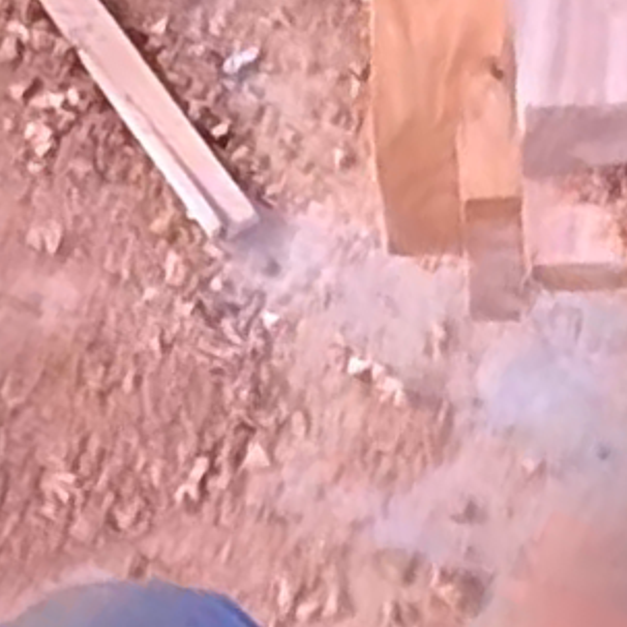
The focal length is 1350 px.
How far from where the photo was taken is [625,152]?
1.236 feet

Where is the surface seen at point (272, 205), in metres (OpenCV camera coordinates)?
(-0.035, -0.092, 1.145)

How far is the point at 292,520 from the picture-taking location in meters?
0.996

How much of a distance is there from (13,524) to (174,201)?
0.998 feet

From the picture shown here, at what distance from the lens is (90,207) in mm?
1162

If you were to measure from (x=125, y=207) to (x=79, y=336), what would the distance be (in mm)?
130

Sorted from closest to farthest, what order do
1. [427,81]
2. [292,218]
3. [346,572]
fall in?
[427,81] → [346,572] → [292,218]

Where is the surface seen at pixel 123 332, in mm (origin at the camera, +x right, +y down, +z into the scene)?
(-152, 14, 1093)

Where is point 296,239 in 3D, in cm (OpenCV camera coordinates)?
(-1.4, -6.3, 113.0)

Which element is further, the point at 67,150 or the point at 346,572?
the point at 67,150

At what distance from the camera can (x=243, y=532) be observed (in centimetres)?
99.5

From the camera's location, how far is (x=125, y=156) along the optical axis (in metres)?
1.185

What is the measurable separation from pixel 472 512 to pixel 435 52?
0.599 m

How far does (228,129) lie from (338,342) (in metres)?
0.240

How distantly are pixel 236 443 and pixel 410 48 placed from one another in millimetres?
615

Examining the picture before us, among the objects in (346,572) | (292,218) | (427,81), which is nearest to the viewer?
(427,81)

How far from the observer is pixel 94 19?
1.258 m

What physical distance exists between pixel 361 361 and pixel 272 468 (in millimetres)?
110

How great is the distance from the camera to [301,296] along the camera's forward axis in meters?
1.102

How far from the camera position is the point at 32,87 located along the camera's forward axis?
1.240 meters

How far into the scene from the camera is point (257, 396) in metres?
1.047

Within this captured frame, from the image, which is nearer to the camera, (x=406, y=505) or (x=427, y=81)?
(x=427, y=81)
